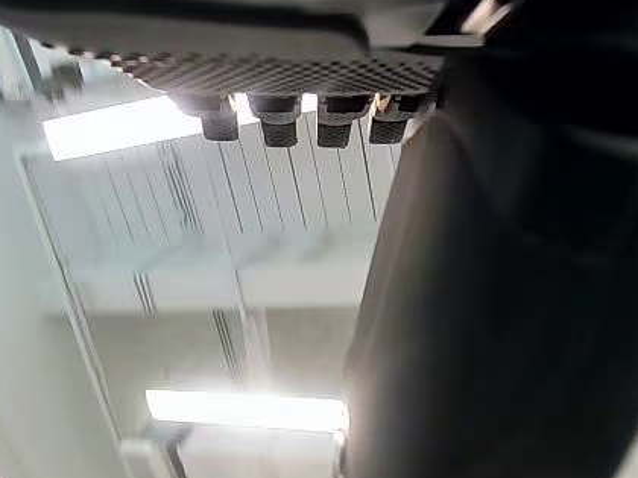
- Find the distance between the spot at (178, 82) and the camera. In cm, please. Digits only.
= 8.0
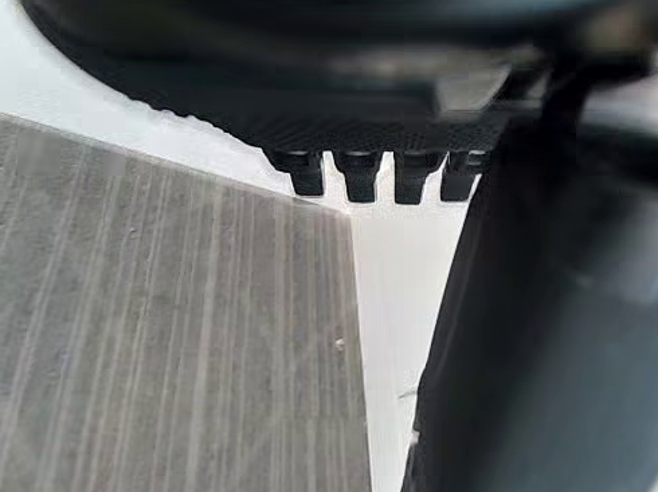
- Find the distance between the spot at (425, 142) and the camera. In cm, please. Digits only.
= 6.6
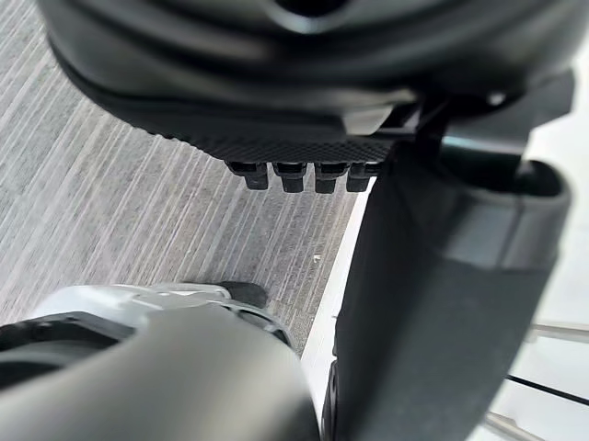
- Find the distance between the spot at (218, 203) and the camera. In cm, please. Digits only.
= 61.4
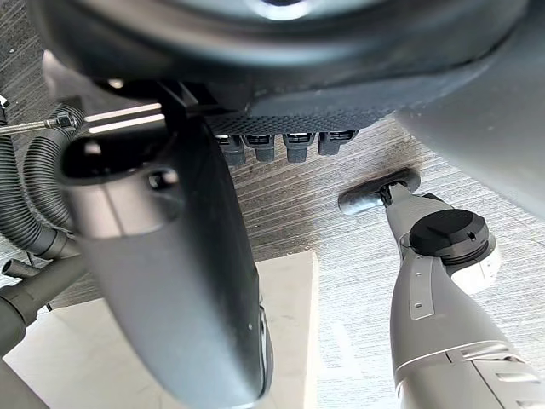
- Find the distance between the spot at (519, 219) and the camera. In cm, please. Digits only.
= 65.2
